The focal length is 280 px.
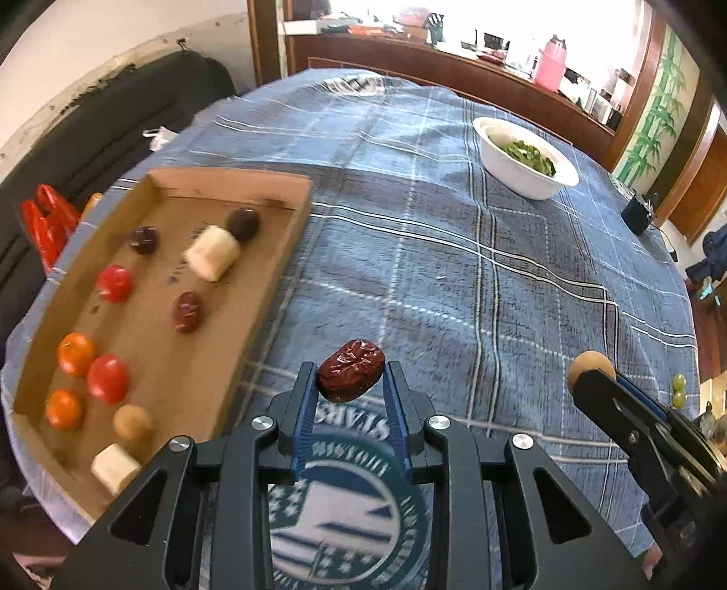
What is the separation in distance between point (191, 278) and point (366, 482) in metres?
0.195

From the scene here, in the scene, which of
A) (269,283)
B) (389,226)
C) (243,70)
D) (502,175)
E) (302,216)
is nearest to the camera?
(269,283)

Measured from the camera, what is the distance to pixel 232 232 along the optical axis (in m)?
0.209

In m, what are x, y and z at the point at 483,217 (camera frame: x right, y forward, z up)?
(0.129, 0.241, 0.077)

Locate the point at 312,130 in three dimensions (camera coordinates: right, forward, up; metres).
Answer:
(-0.050, 0.332, 0.227)

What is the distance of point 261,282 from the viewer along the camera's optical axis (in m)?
0.202

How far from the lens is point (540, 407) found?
0.510 ft

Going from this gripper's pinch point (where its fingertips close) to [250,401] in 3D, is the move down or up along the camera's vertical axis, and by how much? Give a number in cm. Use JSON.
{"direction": "down", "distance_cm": 3.0}

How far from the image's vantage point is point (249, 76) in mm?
1022

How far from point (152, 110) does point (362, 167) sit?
1.047m

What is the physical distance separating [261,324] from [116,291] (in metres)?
0.135

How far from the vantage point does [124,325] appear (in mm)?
174

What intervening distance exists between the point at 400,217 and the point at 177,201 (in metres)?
0.236

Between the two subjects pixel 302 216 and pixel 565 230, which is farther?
pixel 565 230

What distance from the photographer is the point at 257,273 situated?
0.206m

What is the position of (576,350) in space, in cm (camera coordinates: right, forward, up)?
(19.5, 17.9, -4.5)

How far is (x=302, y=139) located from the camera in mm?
318

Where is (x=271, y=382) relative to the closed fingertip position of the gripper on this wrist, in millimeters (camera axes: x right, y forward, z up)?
(-49, 36, -19)

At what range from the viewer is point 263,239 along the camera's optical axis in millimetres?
224

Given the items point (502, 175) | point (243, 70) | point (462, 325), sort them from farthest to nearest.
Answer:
point (243, 70)
point (502, 175)
point (462, 325)

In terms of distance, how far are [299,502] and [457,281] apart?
0.193 metres

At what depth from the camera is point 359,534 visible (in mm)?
119

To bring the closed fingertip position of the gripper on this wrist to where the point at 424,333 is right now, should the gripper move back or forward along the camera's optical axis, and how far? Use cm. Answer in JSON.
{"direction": "forward", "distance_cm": 5.6}

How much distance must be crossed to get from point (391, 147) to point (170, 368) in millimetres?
331

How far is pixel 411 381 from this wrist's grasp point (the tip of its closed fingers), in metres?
0.060

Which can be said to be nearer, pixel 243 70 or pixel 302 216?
pixel 302 216
